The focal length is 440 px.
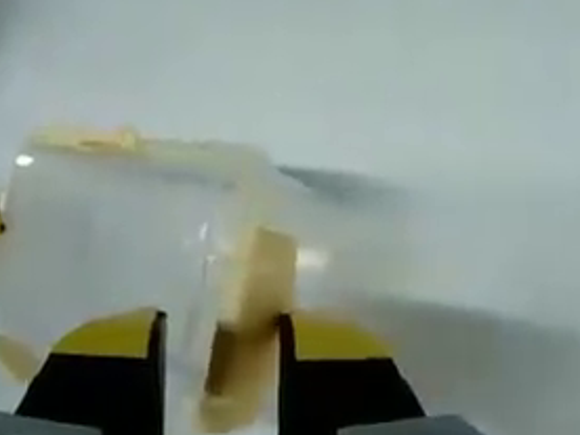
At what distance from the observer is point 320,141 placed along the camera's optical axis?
0.207m

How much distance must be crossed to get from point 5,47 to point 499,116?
59.7 centimetres

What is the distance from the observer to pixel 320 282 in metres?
0.196

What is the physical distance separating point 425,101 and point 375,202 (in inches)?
1.89

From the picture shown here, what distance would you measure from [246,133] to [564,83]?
0.518 ft

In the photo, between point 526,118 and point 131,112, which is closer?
point 526,118

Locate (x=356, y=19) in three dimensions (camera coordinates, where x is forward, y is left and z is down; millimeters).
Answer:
(204, -35, -96)

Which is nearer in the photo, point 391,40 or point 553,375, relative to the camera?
point 553,375

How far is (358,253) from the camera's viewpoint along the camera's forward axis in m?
0.189

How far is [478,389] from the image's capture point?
0.501 feet

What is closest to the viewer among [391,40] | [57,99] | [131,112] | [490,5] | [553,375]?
[553,375]

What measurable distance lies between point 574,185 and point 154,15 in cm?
29.5

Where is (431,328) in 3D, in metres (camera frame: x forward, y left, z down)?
(0.167, -0.056, 0.046)

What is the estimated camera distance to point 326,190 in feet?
0.660

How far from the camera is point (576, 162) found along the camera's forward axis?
0.472 feet

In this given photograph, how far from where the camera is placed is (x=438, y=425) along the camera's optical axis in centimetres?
6.9

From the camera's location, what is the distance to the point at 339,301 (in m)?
0.190
